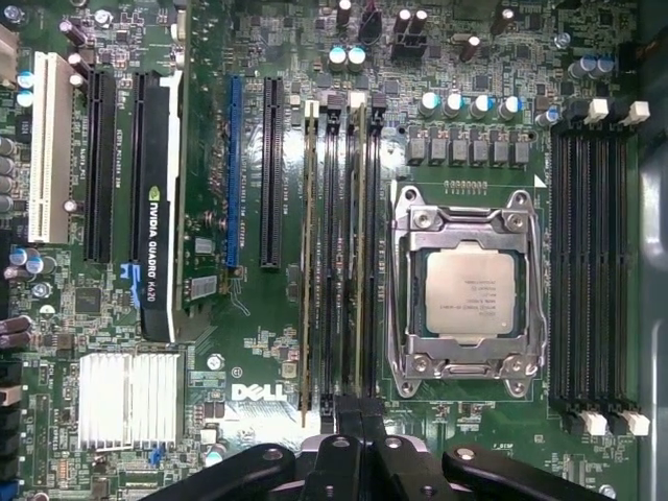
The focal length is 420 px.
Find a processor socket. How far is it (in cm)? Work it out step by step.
Pixel: (468, 286)
Edge pixels: (466, 207), (466, 378)
Size in the image = 378 − 207 = 171 px
Real size ≈ 8.3 cm
Distance = focal length × real size ÷ size in the image = 420 × 8.3 ÷ 171 = 20.4 cm
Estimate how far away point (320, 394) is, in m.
0.197
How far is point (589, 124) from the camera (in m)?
0.196
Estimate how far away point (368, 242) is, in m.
0.201
